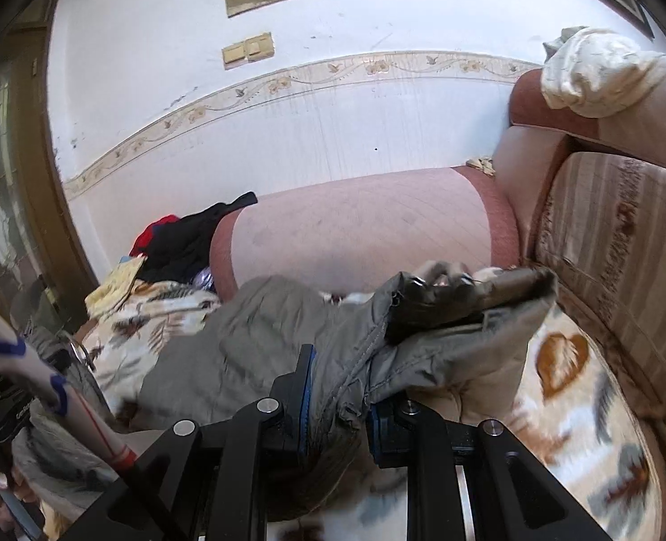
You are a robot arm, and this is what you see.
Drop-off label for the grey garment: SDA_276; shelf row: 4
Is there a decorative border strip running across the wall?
Yes, there is.
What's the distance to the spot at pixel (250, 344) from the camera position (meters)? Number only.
0.329
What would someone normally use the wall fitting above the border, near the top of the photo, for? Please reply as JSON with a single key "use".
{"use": "switching lights or other electrical devices on and off"}
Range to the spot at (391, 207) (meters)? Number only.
0.570
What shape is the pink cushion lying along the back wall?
A long rounded cylinder
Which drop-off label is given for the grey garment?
The drop-off label for the grey garment is SDA_276.
